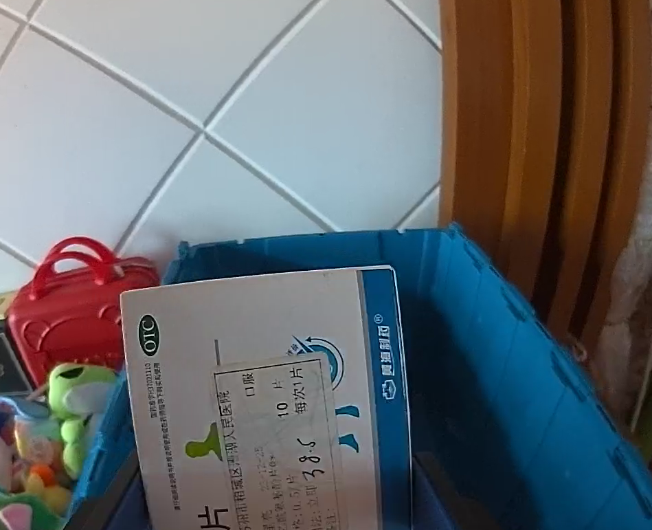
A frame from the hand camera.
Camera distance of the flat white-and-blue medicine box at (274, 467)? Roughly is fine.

10 cm

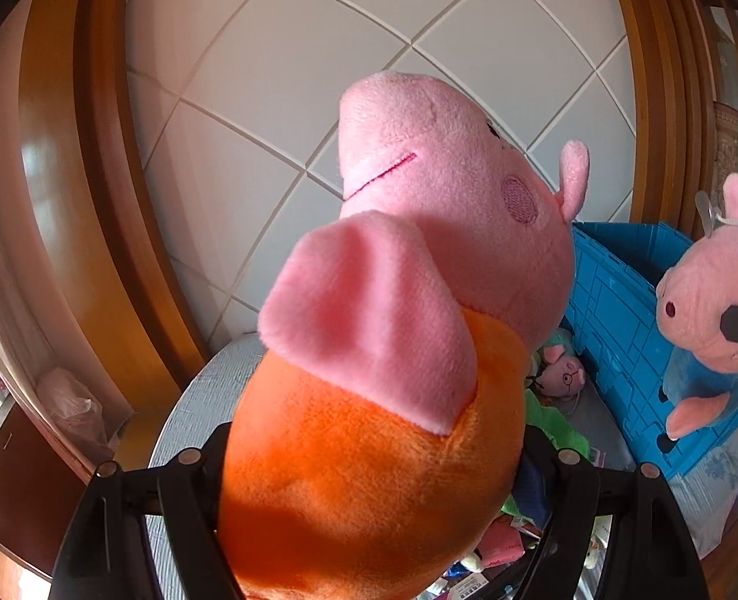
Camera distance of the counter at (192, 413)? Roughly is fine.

65 cm

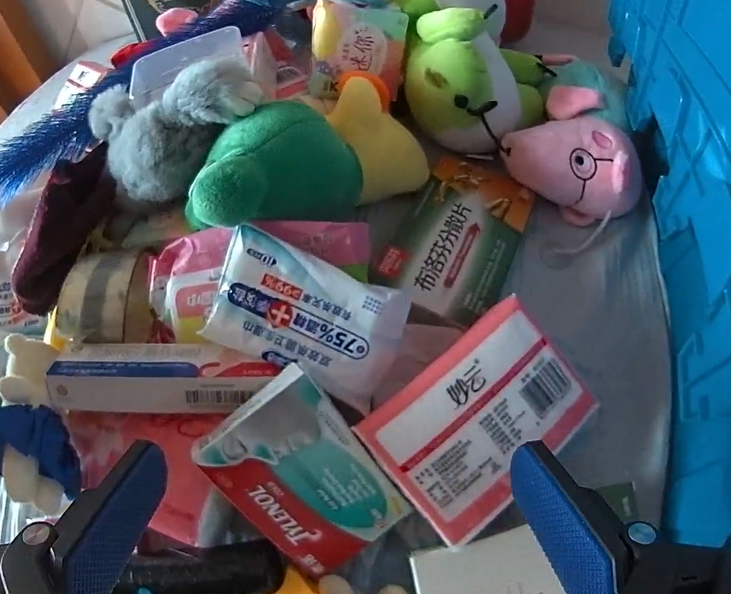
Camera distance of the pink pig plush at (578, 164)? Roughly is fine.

28 cm

